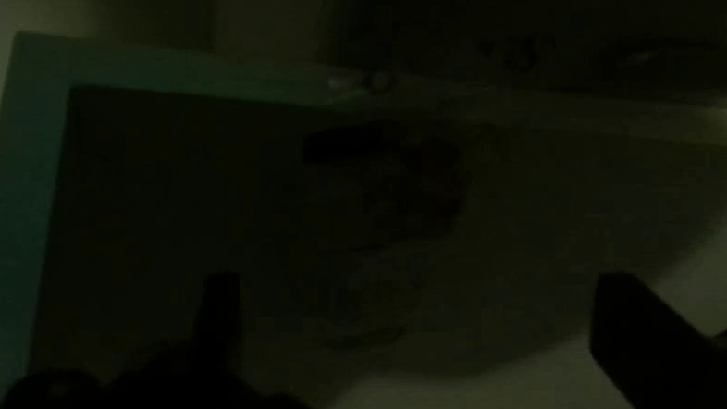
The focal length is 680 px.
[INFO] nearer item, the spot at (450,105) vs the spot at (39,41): spot at (39,41)
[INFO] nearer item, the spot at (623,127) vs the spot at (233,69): spot at (233,69)
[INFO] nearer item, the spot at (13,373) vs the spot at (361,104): spot at (13,373)
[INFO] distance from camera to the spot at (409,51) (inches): 6.5
